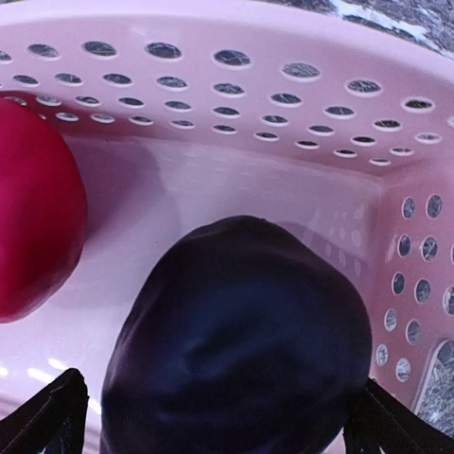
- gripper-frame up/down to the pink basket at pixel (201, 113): 7.8 cm up
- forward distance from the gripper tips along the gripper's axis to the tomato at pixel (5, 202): 0.5 cm
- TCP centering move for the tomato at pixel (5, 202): 5.4 cm to the left / 6.2 cm up
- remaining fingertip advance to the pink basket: 3.7 cm
